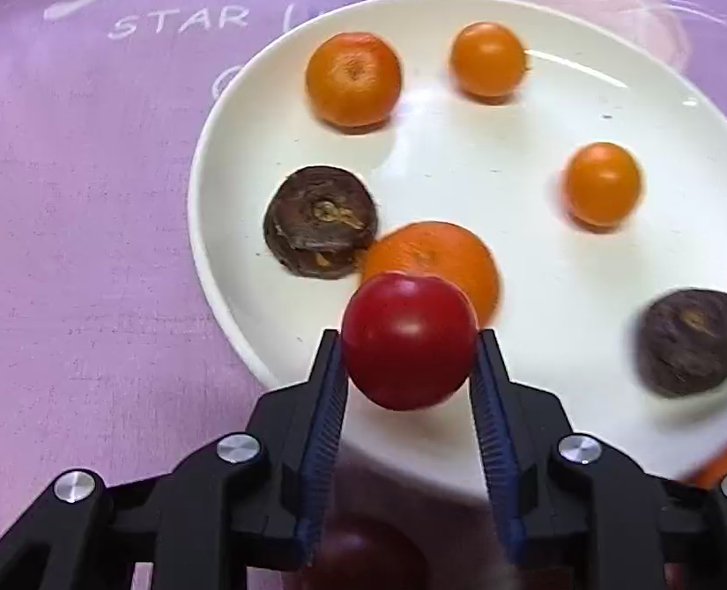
Which is further into the scene, the red tomato at 410,352 or pixel 180,43?
pixel 180,43
Depth of the white plate at 723,128 from the viewer?
22.0 cm.
Can you tell how far pixel 126,320 is from the camera?
About 19.5 cm from the camera.
Depth estimate for pixel 582,438, please.
Maybe 8.1 cm.
Estimate how far the red tomato at 410,352 lies from pixel 204,330 in the physical scene.
Estimated: 11.0 cm.
Distance, pixel 180,43 to the white plate at 723,128?
Around 29.4 cm.
Any idea how far pixel 582,438 is from pixel 431,238?
I get 9.6 cm.
